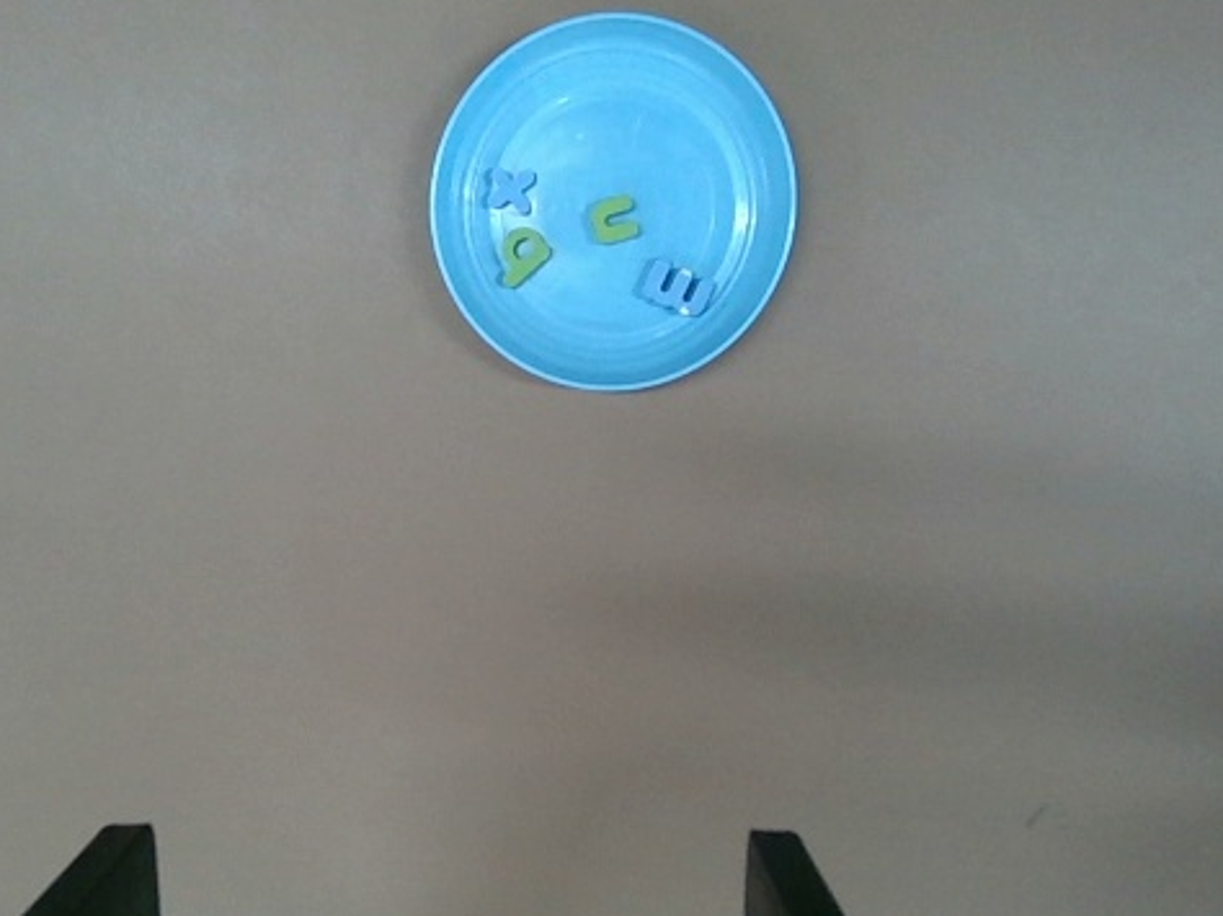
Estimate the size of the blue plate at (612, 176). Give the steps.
Real span ≈ 19.9 cm
Opposite edges: (614, 14), (614, 388)
Apparent span = 388 − 14 = 374 px
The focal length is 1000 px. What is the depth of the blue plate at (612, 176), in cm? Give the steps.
Depth = focal length × real span / apparent span = 1000 × 19.9 / 374 = 53.2 cm
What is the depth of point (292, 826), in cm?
65.6
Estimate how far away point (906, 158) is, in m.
0.560
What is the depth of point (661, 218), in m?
0.566
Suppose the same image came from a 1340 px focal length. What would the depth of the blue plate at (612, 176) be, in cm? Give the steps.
Depth = focal length × real span / apparent span = 1340 × 19.9 / 374 = 71.3 cm
